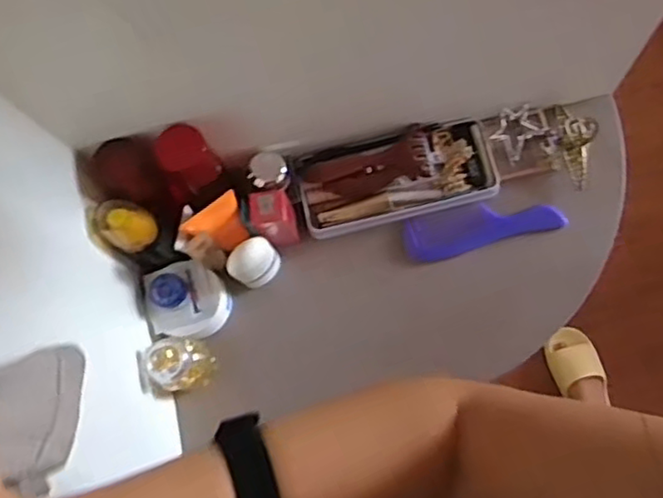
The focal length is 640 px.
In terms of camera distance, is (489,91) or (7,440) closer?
(7,440)

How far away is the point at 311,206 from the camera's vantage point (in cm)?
73.7

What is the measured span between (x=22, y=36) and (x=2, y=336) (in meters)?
0.280

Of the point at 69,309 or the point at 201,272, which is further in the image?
the point at 201,272

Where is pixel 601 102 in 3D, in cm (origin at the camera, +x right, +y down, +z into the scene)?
(32.8, -17.8, 73.8)

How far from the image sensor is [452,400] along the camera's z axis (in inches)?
14.32

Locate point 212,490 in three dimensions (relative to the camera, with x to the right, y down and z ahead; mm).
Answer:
(-57, 120, 337)

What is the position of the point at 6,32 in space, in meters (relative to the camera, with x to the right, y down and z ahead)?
(-0.273, -0.185, 0.583)

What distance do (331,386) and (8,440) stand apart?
442 millimetres

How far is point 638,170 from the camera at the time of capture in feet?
6.319

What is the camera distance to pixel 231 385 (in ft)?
2.433

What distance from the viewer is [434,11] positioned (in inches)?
29.18

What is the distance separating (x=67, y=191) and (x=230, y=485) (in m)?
0.361

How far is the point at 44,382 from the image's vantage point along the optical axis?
385 millimetres

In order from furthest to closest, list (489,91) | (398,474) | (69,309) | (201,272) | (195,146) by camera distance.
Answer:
(489,91), (201,272), (195,146), (69,309), (398,474)

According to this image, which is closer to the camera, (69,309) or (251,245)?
(69,309)

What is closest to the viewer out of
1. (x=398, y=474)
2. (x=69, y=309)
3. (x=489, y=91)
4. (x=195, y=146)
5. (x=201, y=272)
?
(x=398, y=474)

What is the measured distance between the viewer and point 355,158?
0.744 meters

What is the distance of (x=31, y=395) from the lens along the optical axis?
375 millimetres

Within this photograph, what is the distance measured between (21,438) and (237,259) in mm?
319

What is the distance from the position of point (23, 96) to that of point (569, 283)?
23.27 inches

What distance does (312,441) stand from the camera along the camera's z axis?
0.358m

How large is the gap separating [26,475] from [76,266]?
0.846 ft
